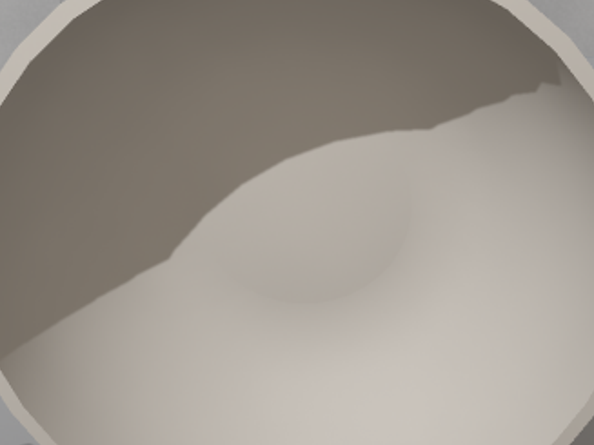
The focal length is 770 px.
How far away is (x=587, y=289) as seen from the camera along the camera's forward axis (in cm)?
15.2

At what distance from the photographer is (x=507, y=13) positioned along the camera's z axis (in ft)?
0.399

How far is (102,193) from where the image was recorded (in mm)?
168

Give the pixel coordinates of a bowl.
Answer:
(300, 237)

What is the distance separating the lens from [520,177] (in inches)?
6.27

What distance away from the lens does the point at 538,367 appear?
6.41 inches

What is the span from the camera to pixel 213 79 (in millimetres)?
162
